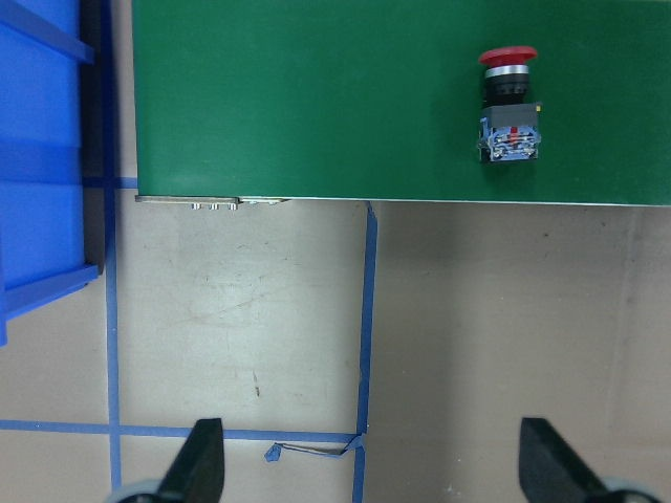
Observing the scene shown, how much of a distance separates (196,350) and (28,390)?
16.9 cm

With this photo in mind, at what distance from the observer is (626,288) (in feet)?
1.49

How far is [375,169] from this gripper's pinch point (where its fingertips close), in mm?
241

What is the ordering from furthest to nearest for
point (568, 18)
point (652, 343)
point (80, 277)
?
point (652, 343), point (80, 277), point (568, 18)

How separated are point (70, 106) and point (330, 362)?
1.048 feet

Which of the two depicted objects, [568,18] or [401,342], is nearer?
[568,18]

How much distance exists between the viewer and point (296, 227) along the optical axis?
446 mm

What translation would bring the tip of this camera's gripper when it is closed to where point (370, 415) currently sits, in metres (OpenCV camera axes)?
(0.019, 0.100, 0.311)

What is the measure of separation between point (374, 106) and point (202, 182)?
14.2cm

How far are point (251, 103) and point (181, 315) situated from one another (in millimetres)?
213

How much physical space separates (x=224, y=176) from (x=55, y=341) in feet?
0.82

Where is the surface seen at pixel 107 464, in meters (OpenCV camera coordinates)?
(-0.227, 0.208, 0.478)

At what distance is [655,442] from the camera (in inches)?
18.69

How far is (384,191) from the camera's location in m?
0.37

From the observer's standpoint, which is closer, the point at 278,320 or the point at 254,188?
the point at 254,188

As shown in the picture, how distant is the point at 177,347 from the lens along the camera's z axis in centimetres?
46.2

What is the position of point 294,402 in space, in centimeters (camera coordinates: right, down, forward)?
(-4.3, 14.4, 47.0)

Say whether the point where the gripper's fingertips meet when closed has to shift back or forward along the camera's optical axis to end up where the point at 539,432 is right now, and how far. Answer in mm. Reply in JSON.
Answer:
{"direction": "back", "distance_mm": 26}

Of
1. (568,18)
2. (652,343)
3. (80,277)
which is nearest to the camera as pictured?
(568,18)

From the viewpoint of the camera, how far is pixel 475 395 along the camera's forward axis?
0.47 meters

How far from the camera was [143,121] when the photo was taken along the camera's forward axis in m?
0.36

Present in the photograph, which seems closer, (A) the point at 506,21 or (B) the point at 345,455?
(A) the point at 506,21

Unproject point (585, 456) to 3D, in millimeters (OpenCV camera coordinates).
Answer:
(243, 200, 477)

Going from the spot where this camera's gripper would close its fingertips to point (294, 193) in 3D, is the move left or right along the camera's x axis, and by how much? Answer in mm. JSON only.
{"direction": "left", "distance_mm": 46}

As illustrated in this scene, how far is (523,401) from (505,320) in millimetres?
84

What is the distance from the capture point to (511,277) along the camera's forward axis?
452mm

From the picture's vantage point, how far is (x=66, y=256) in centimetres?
41.4
